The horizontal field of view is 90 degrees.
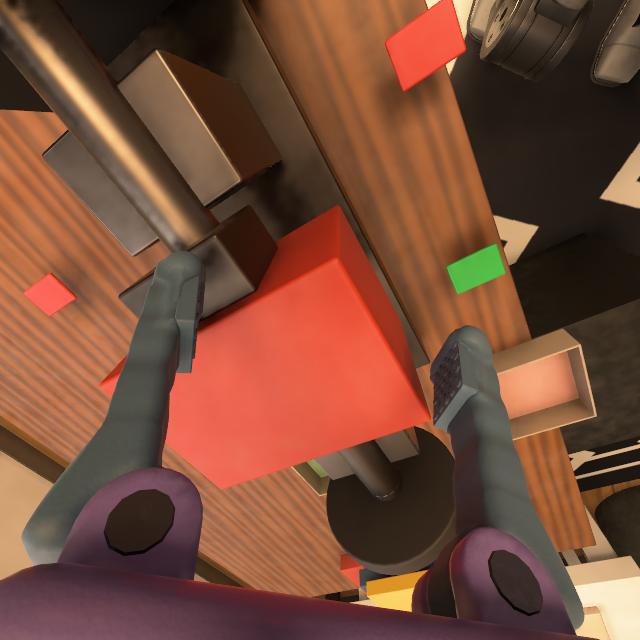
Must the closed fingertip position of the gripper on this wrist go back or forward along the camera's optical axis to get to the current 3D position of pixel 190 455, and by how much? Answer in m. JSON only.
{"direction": "forward", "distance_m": 0.051}

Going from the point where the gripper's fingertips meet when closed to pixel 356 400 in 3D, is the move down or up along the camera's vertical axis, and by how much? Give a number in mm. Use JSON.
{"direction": "down", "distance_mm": 41}

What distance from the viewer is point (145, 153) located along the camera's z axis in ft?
0.468

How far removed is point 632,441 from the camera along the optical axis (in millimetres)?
1472

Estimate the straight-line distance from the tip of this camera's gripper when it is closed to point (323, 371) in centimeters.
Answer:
2.8

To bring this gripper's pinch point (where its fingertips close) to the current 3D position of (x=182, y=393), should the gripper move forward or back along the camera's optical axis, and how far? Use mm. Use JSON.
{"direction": "forward", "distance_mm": 26}

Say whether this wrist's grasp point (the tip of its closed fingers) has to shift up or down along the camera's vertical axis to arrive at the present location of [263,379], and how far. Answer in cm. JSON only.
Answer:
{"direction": "down", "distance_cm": 2.9}

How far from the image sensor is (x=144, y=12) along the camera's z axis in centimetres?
21.3

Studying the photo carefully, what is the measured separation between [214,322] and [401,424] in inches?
4.15

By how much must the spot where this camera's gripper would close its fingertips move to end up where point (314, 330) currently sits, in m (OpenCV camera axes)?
(-0.006, 0.005, 0.002)

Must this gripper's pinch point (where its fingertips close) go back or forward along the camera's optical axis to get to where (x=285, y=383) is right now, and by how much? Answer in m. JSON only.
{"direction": "forward", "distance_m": 0.019}

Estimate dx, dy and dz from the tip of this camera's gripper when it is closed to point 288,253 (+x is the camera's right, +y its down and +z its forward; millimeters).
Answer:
(-20, -34, 33)

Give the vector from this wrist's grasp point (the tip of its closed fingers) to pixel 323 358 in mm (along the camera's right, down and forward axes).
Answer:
(-2, 18, 10)

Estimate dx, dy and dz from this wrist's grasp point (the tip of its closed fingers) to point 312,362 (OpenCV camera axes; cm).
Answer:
(-0.7, 2.0, 1.1)

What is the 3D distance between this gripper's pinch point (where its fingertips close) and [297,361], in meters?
0.027

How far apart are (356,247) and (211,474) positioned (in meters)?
0.163

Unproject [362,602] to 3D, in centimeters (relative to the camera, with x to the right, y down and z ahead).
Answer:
(12.2, 81.3, 92.1)

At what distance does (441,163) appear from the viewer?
30.7cm

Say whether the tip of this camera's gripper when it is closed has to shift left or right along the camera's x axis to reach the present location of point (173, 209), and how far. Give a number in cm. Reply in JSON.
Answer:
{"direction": "left", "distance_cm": 7.2}

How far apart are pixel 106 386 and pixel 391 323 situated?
15.3 centimetres
